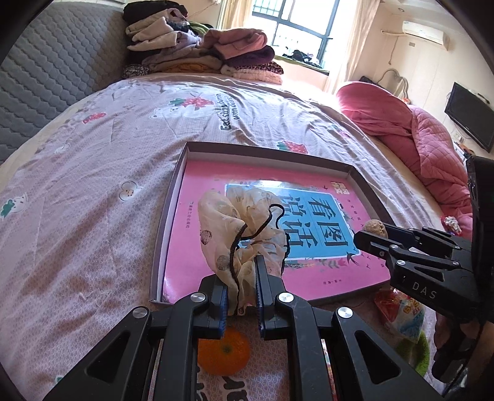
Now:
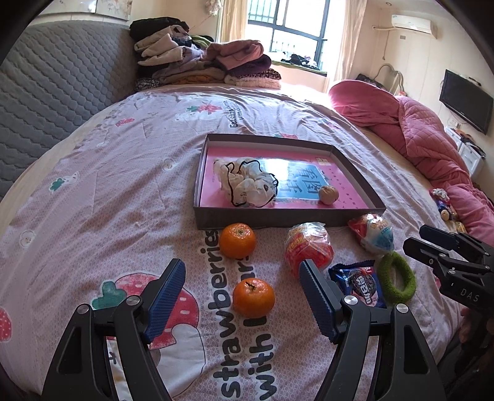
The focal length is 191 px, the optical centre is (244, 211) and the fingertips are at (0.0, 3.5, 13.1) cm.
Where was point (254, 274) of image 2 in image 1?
[246, 392]
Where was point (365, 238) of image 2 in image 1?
[393, 322]
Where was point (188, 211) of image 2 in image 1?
[148, 281]
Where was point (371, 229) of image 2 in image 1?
[403, 314]
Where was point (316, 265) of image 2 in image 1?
out of view
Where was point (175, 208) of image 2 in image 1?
[129, 277]
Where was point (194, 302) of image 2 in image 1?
out of view
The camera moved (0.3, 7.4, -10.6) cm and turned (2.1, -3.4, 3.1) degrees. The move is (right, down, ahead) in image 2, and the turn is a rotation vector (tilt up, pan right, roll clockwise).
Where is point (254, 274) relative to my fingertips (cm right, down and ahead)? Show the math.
Match in image 1: (246, 392)
Lens distortion: too large to triangulate
Depth by eye ≈ 19.6 cm
Right of the camera ≈ 1.1 cm
Down from the camera ≈ 6.7 cm
Offset = (right, down, depth) - fingertips = (1.1, 6.7, 19.6) - (0.0, 3.5, 13.1) = (1.1, 3.2, 6.5) cm
Between the fingers? no
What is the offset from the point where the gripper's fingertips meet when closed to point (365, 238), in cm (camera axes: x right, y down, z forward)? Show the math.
Match in image 1: (393, 322)
Lens distortion: too large to triangulate
Depth by eye ≈ 21.6 cm
Right of the camera ≈ 16.3 cm
Down from the camera ≈ 3.6 cm
Offset = (right, down, depth) - fingertips = (16.3, 3.6, 21.6) - (0.0, 3.5, 13.1) = (16.3, 0.1, 8.5) cm
Between the fingers? no
